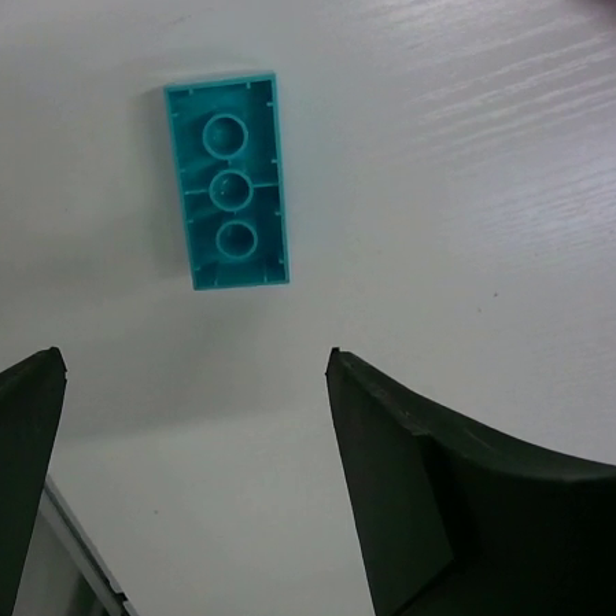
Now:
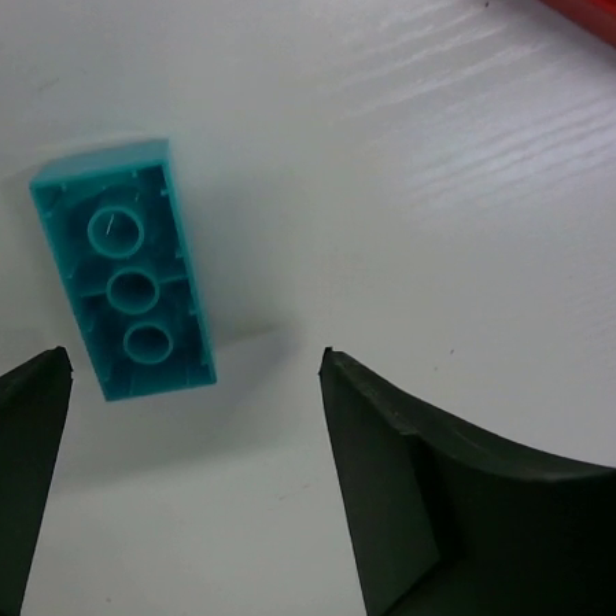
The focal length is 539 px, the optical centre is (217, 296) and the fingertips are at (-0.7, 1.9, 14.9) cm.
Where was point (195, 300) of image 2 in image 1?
[281, 204]
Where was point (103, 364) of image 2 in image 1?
[197, 254]
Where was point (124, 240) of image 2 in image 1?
[230, 144]
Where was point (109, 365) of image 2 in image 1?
[201, 256]
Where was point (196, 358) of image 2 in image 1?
[275, 258]
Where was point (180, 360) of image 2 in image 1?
[259, 259]
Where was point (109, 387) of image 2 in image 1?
[198, 277]
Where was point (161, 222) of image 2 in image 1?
[263, 131]
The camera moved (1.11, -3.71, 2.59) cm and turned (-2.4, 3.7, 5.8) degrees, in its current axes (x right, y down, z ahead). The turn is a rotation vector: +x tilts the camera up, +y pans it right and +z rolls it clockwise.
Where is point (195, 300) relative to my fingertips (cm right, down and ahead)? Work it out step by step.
In image 1: (281, 204)
Lens distortion: small
Without the rotation = (281, 204) rotated by (2.4, -3.7, -5.8) degrees = (236, 177)
Disparity in y = 177 - 300 = -123 px
Pixels from centre = 177 - 296 = -119 px
Depth = (focal length · move down - pixels from centre · move ahead) / disparity = (539 · (-3.71) - (-119) · 2.59) / (-123) = (-1999.69 - (-308.21)) / (-123) = -1691.48 / (-123) = 13.8 cm
Right of the camera = (x - centre x) · depth / focal length = (195 - 217) · 13.8 / 539 = -0.6 cm
Down from the camera = (y - centre y) · depth / focal length = (300 - 296) · 13.8 / 539 = 0.1 cm
From the fingertips = (right, down, depth) - fingertips = (-0.6, 0.1, 13.8) - (-0.7, 1.9, 14.9) = (0.1, -1.8, -1.1) cm
Would the fingertips close on that exact spot? no
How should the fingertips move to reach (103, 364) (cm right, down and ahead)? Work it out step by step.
In image 1: (197, 254)
Lens distortion: small
Without the rotation = (197, 254) rotated by (2.4, -3.7, -5.8) degrees = (157, 235)
Disparity in y = 235 - 364 = -129 px
Pixels from centre = 235 - 296 = -61 px
Depth = (focal length · move down - pixels from centre · move ahead) / disparity = (539 · (-3.71) - (-61) · 2.59) / (-129) = (-1999.69 - (-157.99)) / (-129) = -1841.7 / (-129) = 14.3 cm
Right of the camera = (x - centre x) · depth / focal length = (103 - 217) · 14.3 / 539 = -3.0 cm
Down from the camera = (y - centre y) · depth / focal length = (364 - 296) · 14.3 / 539 = 1.8 cm
From the fingertips = (right, down, depth) - fingertips = (-3.0, 1.8, 14.3) - (-0.7, 1.9, 14.9) = (-2.3, -0.1, -0.6) cm
Would the fingertips close on that exact spot? maybe
